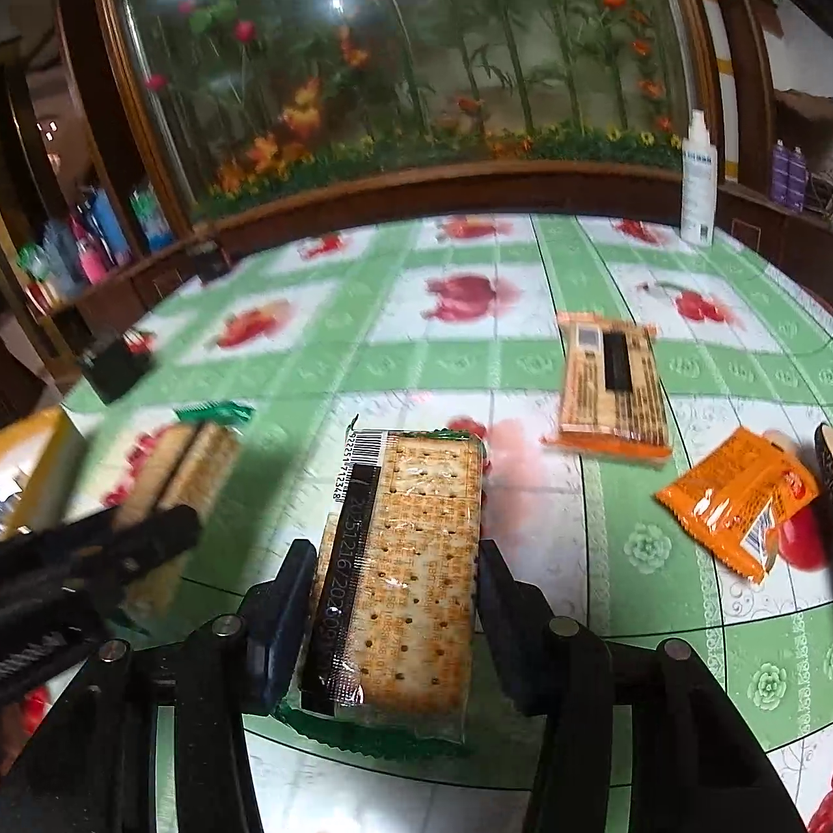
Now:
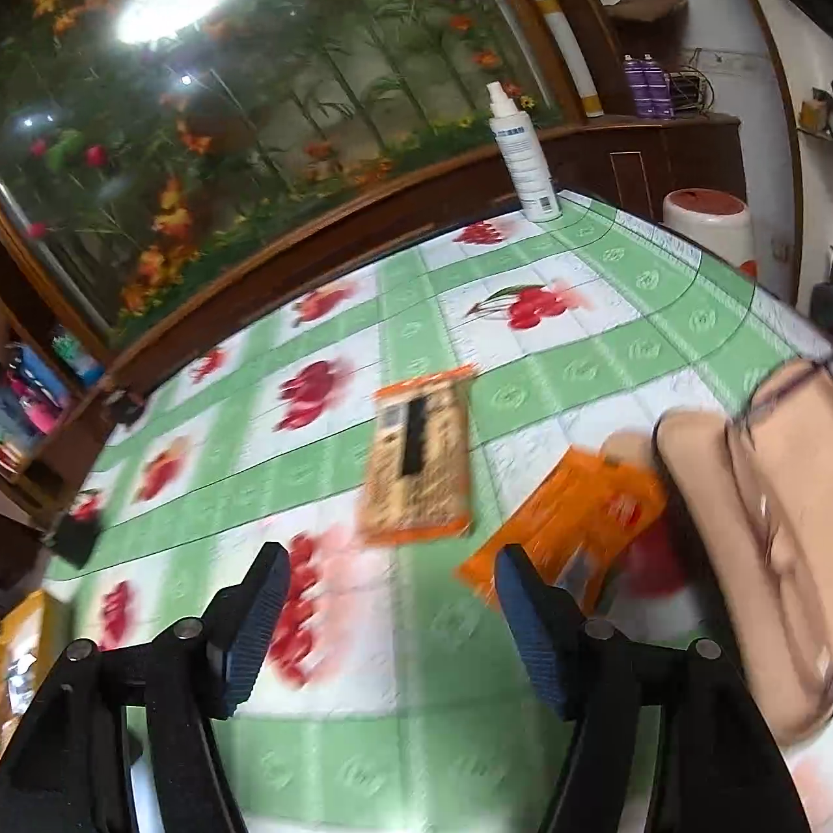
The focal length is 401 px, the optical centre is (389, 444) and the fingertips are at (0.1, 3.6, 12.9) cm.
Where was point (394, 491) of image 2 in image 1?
[604, 400]
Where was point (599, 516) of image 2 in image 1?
[782, 481]
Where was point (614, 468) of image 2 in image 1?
[781, 452]
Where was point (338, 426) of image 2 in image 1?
[504, 334]
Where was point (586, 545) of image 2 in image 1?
[773, 502]
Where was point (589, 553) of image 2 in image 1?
[772, 510]
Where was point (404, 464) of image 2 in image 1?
[605, 382]
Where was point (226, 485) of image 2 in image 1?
[350, 352]
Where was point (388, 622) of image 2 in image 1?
[577, 532]
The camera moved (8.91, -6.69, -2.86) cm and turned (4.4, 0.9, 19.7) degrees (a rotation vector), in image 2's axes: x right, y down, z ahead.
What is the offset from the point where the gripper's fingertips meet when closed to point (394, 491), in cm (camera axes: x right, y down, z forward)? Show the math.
Same point in image 1: (604, 400)
Lens distortion: too large to triangulate
Depth ≈ 21.2 cm
Right of the camera = (x - centre x) * depth / focal length = (394 - 389) * 21.2 / 401 = 0.3 cm
Down from the camera = (y - centre y) * depth / focal length = (491 - 444) * 21.2 / 401 = 2.5 cm
From the fingertips = (right, down, depth) - fingertips = (0.3, 2.5, 21.2) - (0.1, 3.6, 12.9) = (0.2, -1.1, 8.3) cm
Between the fingers? no
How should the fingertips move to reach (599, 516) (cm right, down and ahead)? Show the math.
Same point in image 1: (782, 481)
Lens distortion: too large to triangulate
Depth ≈ 15.2 cm
Right of the camera ≈ 8.9 cm
Down from the camera ≈ 3.1 cm
From the fingertips = (right, down, depth) - fingertips = (8.9, 3.1, 15.2) - (0.1, 3.6, 12.9) = (8.8, -0.5, 2.3) cm
Between the fingers? no
